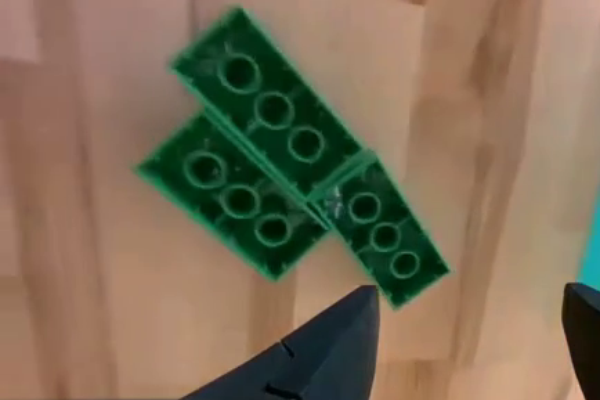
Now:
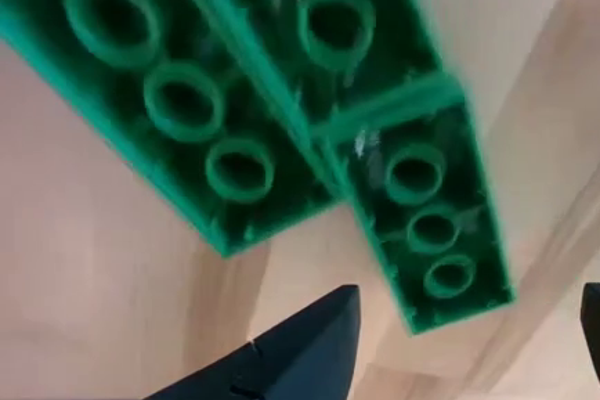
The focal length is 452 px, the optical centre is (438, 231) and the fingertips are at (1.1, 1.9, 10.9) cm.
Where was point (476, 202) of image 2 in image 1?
[406, 208]
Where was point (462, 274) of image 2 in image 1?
[412, 260]
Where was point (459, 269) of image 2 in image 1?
[409, 256]
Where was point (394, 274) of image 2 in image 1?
[371, 271]
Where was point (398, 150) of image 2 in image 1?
[351, 197]
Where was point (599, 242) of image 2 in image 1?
[499, 227]
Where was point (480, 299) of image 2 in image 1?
[428, 275]
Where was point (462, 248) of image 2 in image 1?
[406, 243]
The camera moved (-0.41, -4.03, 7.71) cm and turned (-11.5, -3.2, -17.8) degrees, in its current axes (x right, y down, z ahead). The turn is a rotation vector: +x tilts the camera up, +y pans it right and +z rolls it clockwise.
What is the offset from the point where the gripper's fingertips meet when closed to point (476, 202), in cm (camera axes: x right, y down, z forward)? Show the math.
Same point in image 1: (406, 208)
Lens distortion: small
With the camera's turn undone = (406, 208) rotated by (11.5, 3.2, 17.8) degrees = (453, 111)
Disparity in y = 111 - 202 = -91 px
Pixels from centre = 111 - 231 = -120 px
Depth = (focal length · move down - pixels from centre · move ahead) / disparity = (452 · (-4.03) - (-120) · 7.71) / (-91) = (-1821.56 - (-925.2)) / (-91) = -896.36 / (-91) = 9.9 cm
Right of the camera = (x - centre x) · depth / focal length = (476 - 438) · 9.9 / 452 = 0.8 cm
Down from the camera = (y - centre y) · depth / focal length = (202 - 231) · 9.9 / 452 = -0.6 cm
Offset = (right, down, depth) - fingertips = (0.8, -0.6, 9.9) - (1.1, 1.9, 10.9) = (-0.3, -2.5, -1.0) cm
Between the fingers? no
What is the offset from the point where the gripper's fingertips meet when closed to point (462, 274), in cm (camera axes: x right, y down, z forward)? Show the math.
Same point in image 1: (412, 260)
Lens distortion: small
With the camera's turn undone = (412, 260) rotated by (11.5, 3.2, 17.8) degrees = (443, 165)
Disparity in y = 165 - 274 = -109 px
Pixels from centre = 165 - 231 = -66 px
Depth = (focal length · move down - pixels from centre · move ahead) / disparity = (452 · (-4.03) - (-66) · 7.71) / (-109) = (-1821.56 - (-508.86)) / (-109) = -1312.7 / (-109) = 12.0 cm
Right of the camera = (x - centre x) · depth / focal length = (462 - 438) · 12.0 / 452 = 0.6 cm
Down from the camera = (y - centre y) · depth / focal length = (274 - 231) · 12.0 / 452 = 1.1 cm
Offset = (right, down, depth) - fingertips = (0.6, 1.1, 12.0) - (1.1, 1.9, 10.9) = (-0.5, -0.8, 1.1) cm
Between the fingers? maybe
